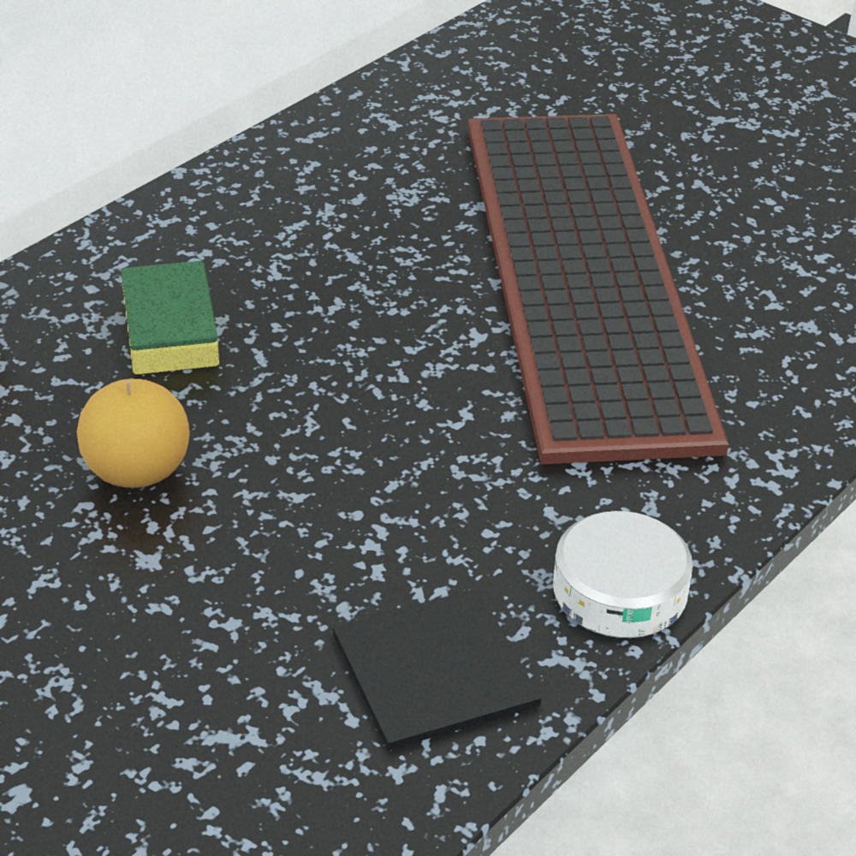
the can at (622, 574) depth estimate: 3.6ft
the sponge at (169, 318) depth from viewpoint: 4.3ft
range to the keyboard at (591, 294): 4.5ft
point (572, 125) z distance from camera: 5.1ft
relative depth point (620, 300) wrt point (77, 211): -1.0ft
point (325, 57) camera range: 6.1ft
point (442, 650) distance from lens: 3.6ft
